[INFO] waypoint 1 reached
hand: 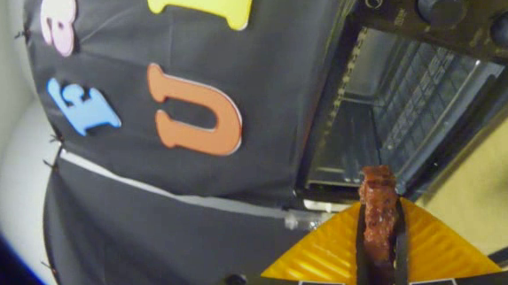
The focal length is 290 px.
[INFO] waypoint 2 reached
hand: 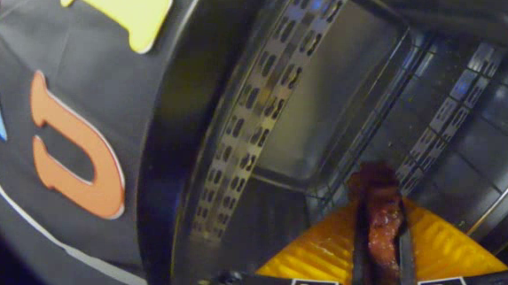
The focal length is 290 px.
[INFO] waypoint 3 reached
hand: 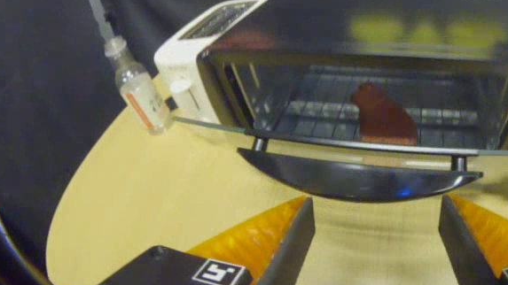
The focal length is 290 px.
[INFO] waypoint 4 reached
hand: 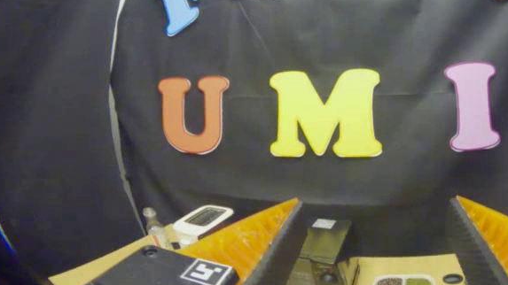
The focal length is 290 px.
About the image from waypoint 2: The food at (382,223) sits 10.3 centimetres from the camera.
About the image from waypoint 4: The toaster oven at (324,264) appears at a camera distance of 51.7 centimetres.
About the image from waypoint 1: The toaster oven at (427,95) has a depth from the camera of 31.1 centimetres.
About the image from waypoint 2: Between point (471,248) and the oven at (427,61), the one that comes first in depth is point (471,248).
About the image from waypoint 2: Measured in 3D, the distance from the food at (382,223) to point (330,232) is 2.2 centimetres.
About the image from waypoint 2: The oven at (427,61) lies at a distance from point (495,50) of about 7.0 centimetres.
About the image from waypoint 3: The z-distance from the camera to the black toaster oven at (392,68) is 16.9 centimetres.
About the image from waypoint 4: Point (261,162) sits 96.6 centimetres from the camera.
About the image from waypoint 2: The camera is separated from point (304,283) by 7.8 centimetres.
